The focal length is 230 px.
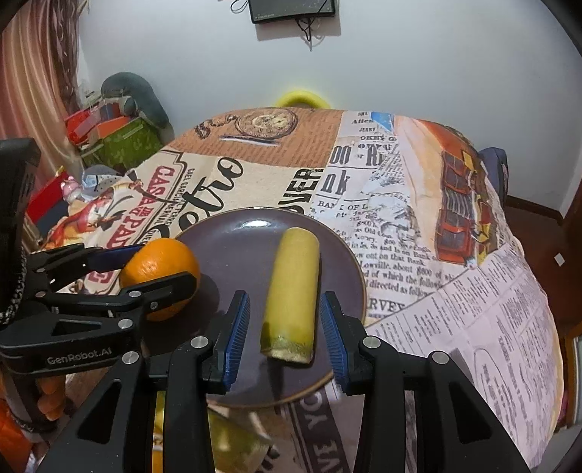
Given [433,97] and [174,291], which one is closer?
[174,291]

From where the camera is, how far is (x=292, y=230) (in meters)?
0.20

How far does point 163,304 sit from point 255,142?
1.213 feet

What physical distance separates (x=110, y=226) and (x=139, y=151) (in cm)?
128.7

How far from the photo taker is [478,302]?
0.525 feet

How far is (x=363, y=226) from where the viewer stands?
0.24m

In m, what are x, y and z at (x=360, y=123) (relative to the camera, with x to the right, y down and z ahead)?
(0.139, -0.223, 0.411)

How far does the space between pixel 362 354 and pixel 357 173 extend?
293 millimetres

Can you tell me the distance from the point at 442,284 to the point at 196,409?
213 millimetres

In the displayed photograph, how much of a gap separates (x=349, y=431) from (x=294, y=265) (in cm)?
13.2

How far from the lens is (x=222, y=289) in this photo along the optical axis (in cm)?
19.8

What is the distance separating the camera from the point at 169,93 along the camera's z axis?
1132mm

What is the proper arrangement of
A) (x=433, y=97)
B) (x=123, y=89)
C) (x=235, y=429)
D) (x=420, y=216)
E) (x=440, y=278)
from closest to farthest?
(x=235, y=429), (x=440, y=278), (x=420, y=216), (x=433, y=97), (x=123, y=89)

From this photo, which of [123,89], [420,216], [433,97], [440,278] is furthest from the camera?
[123,89]

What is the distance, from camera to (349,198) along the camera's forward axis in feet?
0.96

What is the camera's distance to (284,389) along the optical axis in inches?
5.15

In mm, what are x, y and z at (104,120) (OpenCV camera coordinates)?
(-1126, -719, 950)

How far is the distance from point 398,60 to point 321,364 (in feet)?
4.06

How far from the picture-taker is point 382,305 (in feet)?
0.58

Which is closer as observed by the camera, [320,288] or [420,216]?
[320,288]

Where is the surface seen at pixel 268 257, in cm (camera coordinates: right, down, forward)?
(-2.2, 2.0, 22.0)

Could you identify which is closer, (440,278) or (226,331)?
(226,331)

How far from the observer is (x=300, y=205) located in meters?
0.29
